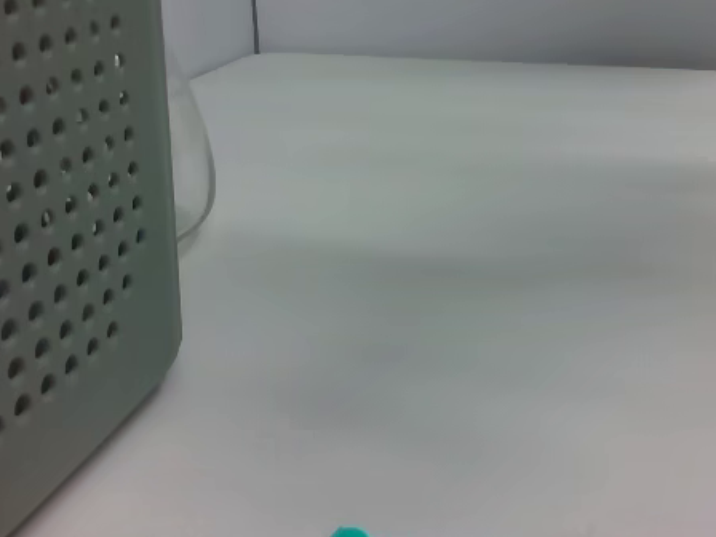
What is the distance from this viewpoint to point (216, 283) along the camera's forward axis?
0.39 m

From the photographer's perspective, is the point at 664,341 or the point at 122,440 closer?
the point at 122,440

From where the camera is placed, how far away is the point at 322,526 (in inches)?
9.89

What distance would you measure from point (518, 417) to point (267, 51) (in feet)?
1.94

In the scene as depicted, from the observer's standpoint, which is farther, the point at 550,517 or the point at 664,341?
the point at 664,341

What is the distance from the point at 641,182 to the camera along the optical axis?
48.1 centimetres

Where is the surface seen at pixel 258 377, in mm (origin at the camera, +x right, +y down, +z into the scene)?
(-33, 36, 319)

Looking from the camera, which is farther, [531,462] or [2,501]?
[531,462]

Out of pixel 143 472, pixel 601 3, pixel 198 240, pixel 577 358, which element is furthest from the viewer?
pixel 601 3

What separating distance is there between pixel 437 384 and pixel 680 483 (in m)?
0.08

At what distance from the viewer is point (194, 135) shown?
426 millimetres

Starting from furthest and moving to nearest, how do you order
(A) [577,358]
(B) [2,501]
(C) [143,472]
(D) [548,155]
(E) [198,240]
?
(D) [548,155]
(E) [198,240]
(A) [577,358]
(C) [143,472]
(B) [2,501]

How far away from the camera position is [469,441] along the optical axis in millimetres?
284

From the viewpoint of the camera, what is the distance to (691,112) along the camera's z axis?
59.2cm

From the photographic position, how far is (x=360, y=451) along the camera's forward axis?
280 millimetres

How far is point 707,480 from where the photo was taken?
26.6cm

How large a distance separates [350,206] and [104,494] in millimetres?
228

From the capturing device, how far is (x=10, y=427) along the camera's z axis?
230mm

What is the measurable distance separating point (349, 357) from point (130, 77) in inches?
4.83

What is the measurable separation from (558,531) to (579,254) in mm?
176

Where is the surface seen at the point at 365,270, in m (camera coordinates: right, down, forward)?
(0.003, 0.001, 0.395)

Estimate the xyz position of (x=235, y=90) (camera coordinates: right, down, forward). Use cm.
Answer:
(-8.8, -12.9, 69.7)

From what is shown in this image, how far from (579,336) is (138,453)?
0.15 meters
